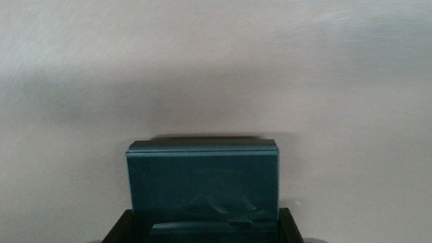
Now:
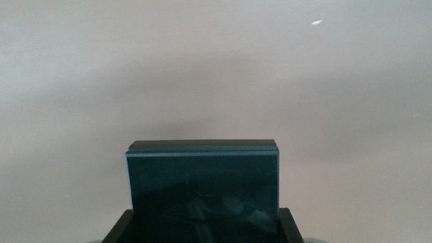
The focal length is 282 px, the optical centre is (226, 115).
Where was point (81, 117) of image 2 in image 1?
[400, 44]
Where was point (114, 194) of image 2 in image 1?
[395, 208]
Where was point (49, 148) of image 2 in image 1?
[308, 99]
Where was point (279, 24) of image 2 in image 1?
out of view
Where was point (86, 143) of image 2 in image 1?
[386, 100]
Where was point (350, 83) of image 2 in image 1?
out of view
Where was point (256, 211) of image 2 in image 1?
moved
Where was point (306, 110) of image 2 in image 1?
out of view
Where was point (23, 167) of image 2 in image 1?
[239, 130]
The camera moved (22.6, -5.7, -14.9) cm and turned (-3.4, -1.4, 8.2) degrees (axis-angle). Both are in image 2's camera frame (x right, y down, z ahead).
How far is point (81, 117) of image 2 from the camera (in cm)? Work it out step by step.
In image 1: (400, 44)
Lens distortion: small
With the camera's turn undone = (400, 44) rotated by (3.4, 1.4, -8.2) degrees = (400, -1)
Disparity in x = 400 - 81 = 319 px
Pixels from centre = 400 - 226 = 174 px
Depth = (focal length * move right - pixels from centre * move ahead) / disparity = (282 * 22.6 - 174 * (-14.9)) / 319 = (6373.2 - (-2592.6)) / 319 = 8965.8 / 319 = 28.1 cm
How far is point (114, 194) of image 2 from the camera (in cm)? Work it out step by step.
In image 1: (395, 208)
Lens distortion: small
With the camera's turn undone = (395, 208) rotated by (3.4, 1.4, -8.2) degrees = (412, 166)
Disparity in x = 412 - 114 = 298 px
Pixels from centre = 412 - 226 = 186 px
Depth = (focal length * move right - pixels from centre * move ahead) / disparity = (282 * 22.6 - 186 * (-14.9)) / 298 = (6373.2 - (-2771.4)) / 298 = 9144.6 / 298 = 30.7 cm
